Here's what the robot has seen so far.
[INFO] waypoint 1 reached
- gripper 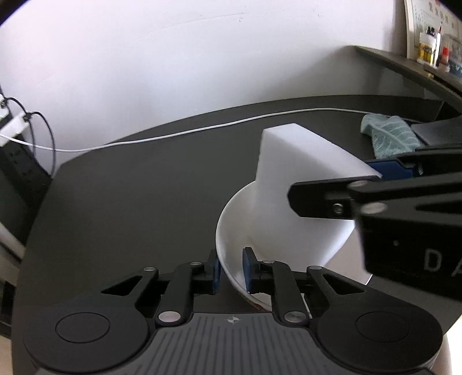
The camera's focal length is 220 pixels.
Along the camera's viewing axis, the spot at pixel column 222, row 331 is 55 millimetres out.
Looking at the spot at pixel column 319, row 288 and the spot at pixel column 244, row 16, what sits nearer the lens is the spot at pixel column 319, row 288.
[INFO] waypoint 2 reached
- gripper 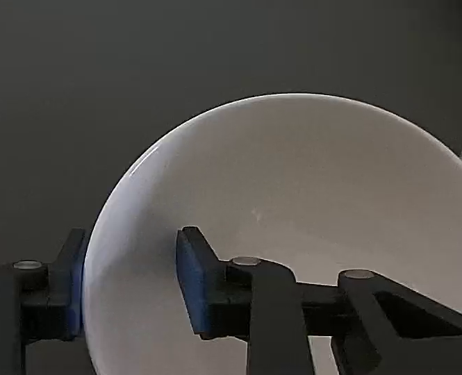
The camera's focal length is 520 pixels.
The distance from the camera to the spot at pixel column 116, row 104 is 282 millimetres.
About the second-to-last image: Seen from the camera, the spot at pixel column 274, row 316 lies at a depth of 63 millimetres.
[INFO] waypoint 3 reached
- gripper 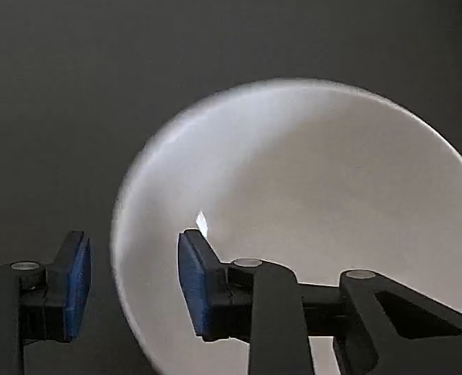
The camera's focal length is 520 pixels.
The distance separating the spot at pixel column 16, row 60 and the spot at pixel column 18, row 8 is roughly 62 millimetres.
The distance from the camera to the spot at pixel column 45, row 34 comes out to 342 millimetres.
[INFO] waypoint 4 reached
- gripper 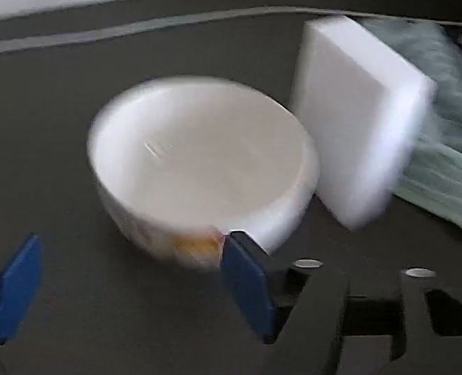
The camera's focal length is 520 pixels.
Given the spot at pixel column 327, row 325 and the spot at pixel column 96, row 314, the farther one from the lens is the spot at pixel column 96, row 314.
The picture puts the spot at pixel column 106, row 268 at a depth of 334 millimetres.
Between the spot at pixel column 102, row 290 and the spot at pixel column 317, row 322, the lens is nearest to the spot at pixel column 317, row 322.
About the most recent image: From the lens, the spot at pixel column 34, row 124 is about 414 millimetres away.
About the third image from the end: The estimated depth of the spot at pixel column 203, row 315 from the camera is 112 millimetres.
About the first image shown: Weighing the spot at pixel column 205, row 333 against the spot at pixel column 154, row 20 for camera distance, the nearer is the spot at pixel column 205, row 333.
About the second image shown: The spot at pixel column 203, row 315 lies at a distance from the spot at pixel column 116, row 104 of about 192 millimetres.
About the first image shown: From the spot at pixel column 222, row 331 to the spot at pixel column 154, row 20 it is 475 millimetres.
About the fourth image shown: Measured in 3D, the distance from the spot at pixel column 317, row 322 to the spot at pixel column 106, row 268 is 265 millimetres.
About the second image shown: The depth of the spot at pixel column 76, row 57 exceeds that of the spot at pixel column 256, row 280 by 196 millimetres.
